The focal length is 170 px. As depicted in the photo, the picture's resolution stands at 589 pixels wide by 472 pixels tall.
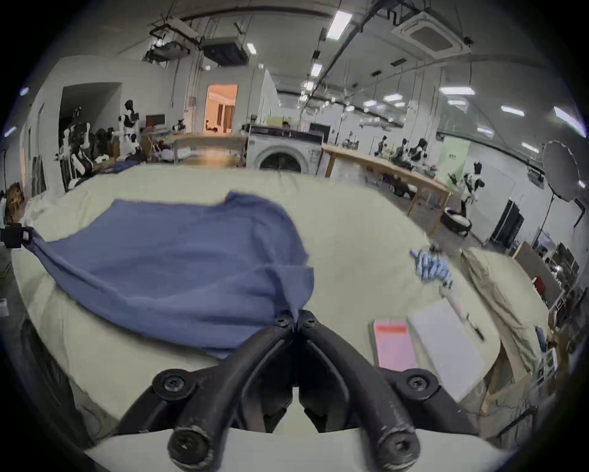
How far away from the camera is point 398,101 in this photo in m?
5.207

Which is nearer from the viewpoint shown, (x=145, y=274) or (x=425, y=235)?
(x=145, y=274)

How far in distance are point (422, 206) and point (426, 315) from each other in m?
4.423

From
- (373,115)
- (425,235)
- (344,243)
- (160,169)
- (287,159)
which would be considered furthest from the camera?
(373,115)

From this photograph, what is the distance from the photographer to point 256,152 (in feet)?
4.188

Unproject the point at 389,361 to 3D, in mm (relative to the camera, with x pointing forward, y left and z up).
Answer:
(192, -143, -188)

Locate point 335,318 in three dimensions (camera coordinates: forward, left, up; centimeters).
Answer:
(25.9, -6.7, -13.4)

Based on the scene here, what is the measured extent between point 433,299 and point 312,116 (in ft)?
26.413

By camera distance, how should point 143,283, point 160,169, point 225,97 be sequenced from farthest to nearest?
1. point 225,97
2. point 160,169
3. point 143,283

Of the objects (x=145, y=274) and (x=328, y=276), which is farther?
(x=328, y=276)

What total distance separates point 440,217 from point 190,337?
252.8 cm

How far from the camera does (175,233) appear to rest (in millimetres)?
336

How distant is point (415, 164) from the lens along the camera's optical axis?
3.194 metres

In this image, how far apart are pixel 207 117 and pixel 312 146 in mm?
6332

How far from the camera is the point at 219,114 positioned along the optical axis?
5.112 m

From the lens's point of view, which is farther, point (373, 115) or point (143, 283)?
point (373, 115)

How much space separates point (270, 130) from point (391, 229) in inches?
44.30

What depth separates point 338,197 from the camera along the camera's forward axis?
0.744m

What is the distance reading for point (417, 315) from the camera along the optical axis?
268 millimetres

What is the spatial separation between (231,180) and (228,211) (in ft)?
1.156

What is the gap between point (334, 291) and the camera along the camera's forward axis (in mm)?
308

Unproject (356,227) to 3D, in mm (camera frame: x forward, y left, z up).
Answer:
(538, -201, 29)

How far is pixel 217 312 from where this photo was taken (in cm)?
17.5
